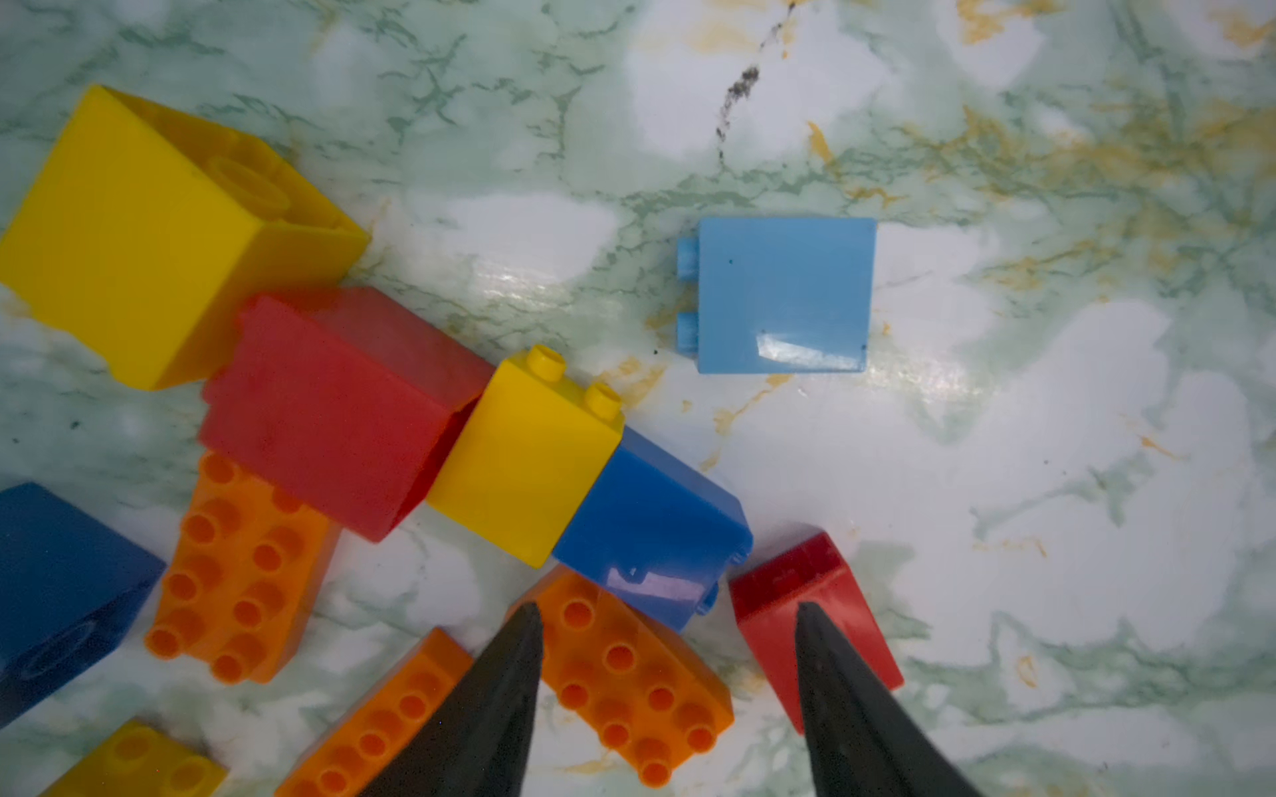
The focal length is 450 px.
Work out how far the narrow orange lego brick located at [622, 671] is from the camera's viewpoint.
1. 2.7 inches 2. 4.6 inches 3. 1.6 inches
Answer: 2. 4.6 inches
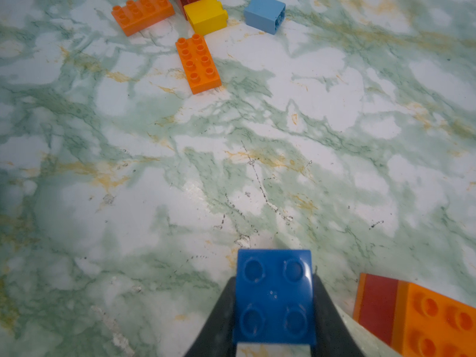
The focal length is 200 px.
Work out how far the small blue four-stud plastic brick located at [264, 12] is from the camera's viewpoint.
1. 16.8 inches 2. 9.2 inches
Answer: 2. 9.2 inches
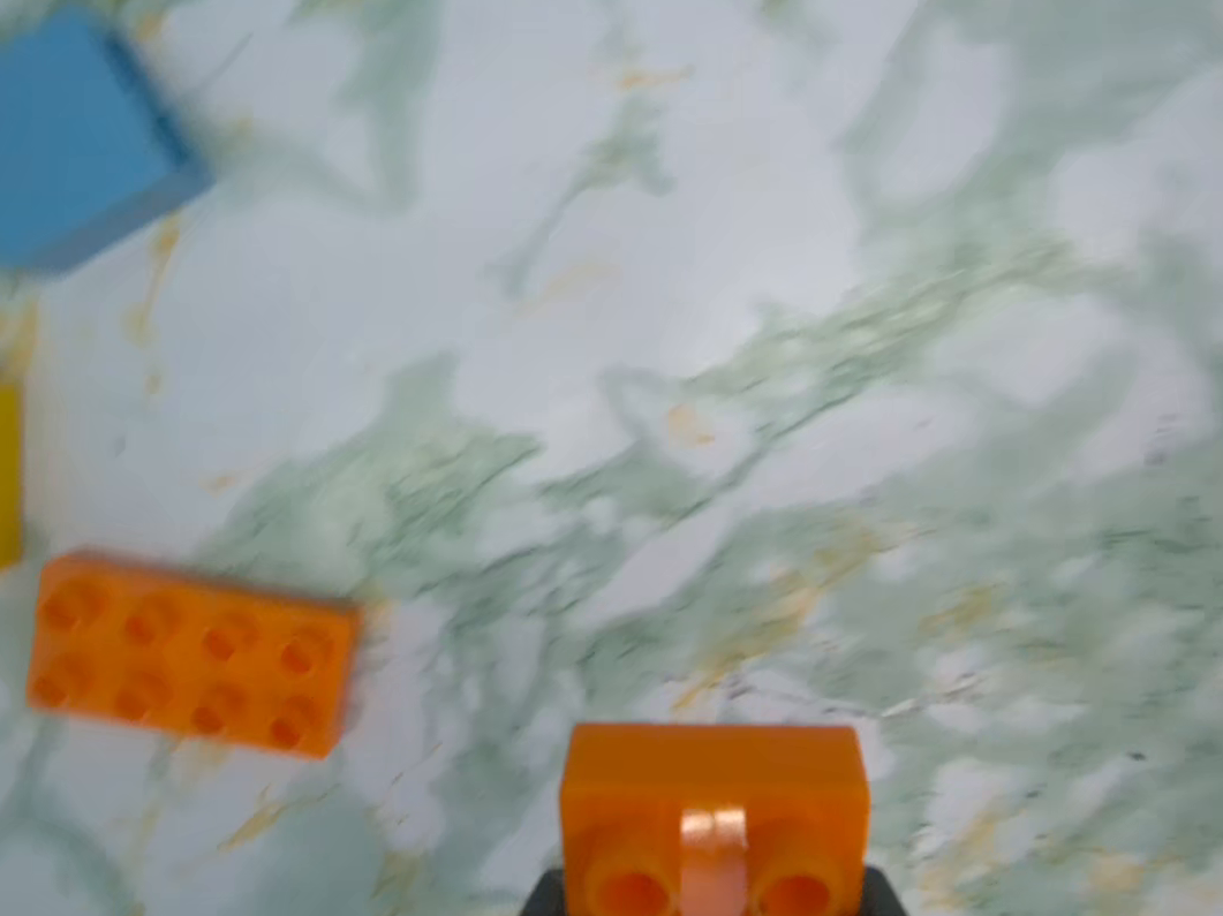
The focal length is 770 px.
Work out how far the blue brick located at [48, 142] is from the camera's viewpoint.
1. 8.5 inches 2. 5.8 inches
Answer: 2. 5.8 inches
